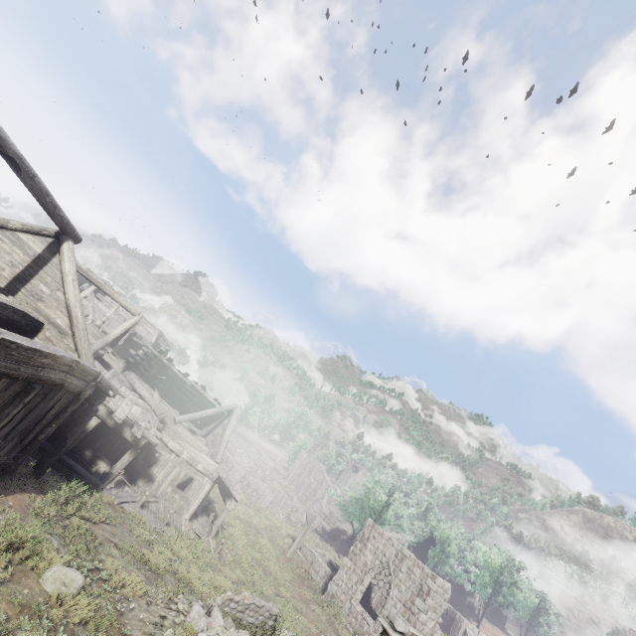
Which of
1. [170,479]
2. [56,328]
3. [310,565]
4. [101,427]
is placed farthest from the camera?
[310,565]

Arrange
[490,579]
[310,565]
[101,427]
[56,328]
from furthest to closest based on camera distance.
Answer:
[490,579], [310,565], [101,427], [56,328]

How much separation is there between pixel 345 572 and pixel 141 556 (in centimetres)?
1687

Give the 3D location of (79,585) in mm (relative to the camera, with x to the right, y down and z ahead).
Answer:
(-4771, 5369, 6375)

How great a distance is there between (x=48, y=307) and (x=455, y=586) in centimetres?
6235

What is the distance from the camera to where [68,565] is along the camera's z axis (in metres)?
7.34

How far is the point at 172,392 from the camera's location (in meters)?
24.1

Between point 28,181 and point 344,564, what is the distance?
1058 inches

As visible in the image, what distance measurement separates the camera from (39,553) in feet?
21.7

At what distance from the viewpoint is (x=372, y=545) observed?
22.1 metres

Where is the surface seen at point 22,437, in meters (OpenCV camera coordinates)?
(-8.15, 3.30, 8.77)

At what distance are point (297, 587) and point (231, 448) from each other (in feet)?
115

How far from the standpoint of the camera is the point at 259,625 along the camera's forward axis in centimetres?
1094

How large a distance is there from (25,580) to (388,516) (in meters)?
36.5

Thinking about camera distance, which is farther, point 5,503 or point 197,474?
point 197,474

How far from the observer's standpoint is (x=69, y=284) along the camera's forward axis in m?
10.5

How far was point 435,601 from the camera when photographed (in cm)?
1853

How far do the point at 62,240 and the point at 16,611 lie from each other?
402 inches

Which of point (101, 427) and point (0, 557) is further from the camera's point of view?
point (101, 427)

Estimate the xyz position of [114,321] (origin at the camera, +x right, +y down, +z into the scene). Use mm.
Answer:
(-18603, 318, 29109)

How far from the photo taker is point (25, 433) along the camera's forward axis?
8766mm

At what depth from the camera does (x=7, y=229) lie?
35.5ft

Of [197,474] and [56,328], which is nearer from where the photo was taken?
[56,328]
